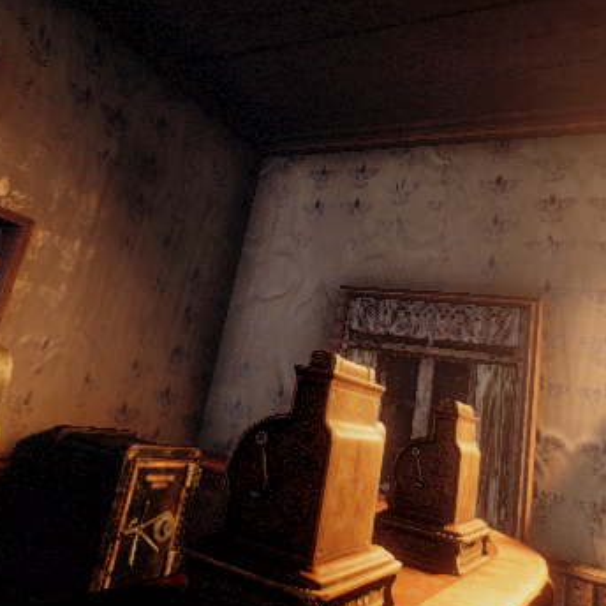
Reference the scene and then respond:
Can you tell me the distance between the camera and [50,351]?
12.4 feet

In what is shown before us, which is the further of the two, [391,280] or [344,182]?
[344,182]

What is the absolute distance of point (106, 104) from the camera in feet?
12.9

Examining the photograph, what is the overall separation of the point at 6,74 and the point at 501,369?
367 cm

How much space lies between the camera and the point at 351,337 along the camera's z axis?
4573 millimetres

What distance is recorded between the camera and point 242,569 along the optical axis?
1311 mm

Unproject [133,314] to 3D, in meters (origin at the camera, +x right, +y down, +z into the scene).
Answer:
(-1.27, 0.06, 4.32)

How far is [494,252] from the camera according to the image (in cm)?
416

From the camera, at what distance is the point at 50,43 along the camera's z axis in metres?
3.51

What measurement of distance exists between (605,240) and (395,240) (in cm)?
155

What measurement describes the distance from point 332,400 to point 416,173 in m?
3.63

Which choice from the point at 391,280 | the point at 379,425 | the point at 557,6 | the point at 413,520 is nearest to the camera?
the point at 379,425

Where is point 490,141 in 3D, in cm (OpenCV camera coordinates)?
(152, -131, 438)

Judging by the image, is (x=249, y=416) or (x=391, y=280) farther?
(x=249, y=416)

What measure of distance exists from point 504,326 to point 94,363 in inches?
113

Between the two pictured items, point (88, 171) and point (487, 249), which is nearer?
point (88, 171)

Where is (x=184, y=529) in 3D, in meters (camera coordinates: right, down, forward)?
(-0.74, 1.39, 3.77)

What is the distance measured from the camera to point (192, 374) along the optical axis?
4948 mm

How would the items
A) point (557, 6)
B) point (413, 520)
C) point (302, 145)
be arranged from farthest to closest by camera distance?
point (302, 145) → point (557, 6) → point (413, 520)

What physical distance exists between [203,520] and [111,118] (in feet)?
9.28

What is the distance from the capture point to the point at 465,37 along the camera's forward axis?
11.5ft

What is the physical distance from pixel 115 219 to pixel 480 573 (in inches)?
126

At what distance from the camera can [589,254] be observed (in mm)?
3821
